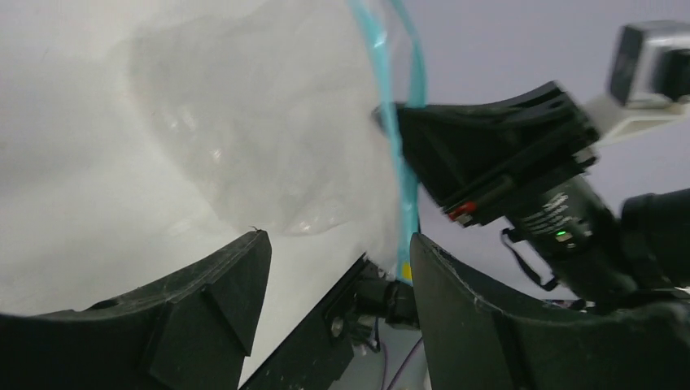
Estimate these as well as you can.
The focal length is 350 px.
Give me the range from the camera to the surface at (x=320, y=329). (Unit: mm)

525 millimetres

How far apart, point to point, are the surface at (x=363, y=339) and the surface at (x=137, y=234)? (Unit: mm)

431 millimetres

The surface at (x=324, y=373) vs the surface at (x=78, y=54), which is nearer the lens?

the surface at (x=78, y=54)

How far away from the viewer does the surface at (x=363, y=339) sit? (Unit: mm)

613 millimetres

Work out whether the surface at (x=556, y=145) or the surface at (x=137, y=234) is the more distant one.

the surface at (x=137, y=234)

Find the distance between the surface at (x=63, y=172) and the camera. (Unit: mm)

255 millimetres

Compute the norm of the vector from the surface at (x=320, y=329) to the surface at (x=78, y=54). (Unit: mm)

432 millimetres

